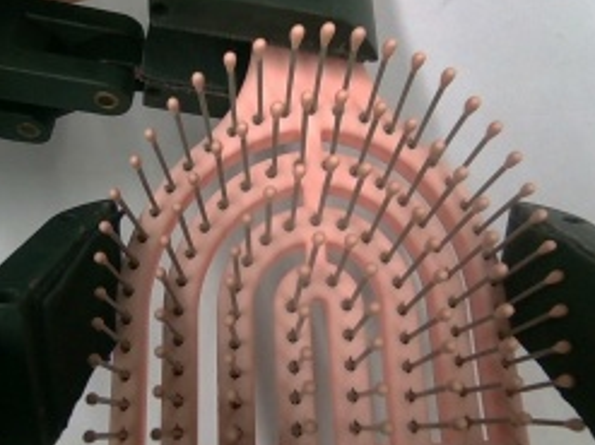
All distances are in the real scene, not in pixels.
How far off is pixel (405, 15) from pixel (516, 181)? About 5.3 cm.
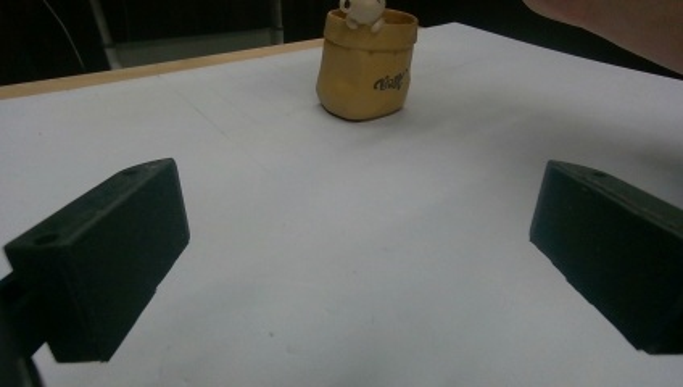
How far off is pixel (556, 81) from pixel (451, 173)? About 27.9 cm.
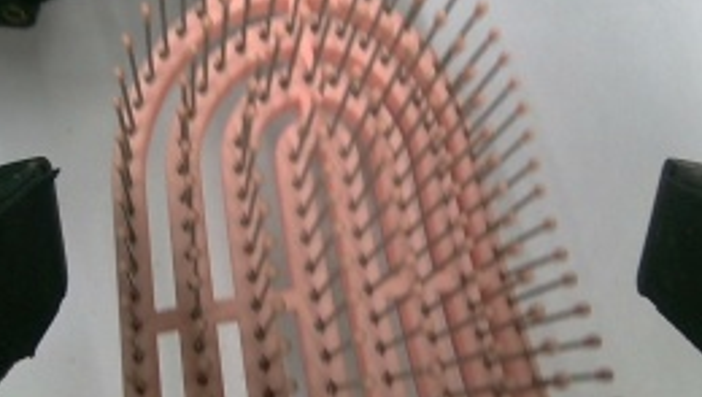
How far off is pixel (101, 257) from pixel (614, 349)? About 13.6 cm.
